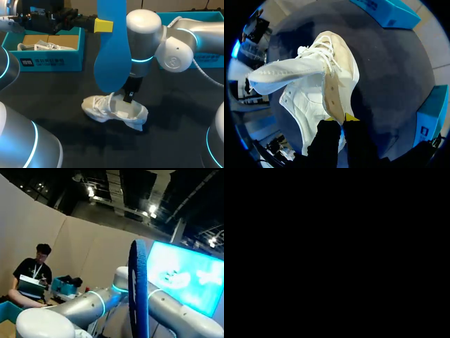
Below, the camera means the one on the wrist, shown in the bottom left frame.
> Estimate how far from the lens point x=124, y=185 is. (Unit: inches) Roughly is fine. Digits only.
225
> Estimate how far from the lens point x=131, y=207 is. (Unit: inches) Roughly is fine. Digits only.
281
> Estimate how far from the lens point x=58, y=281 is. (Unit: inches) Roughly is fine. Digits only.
74
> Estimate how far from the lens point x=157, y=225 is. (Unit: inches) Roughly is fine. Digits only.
285
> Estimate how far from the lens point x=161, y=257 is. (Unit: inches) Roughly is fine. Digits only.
69
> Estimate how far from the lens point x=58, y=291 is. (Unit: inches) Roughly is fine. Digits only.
74
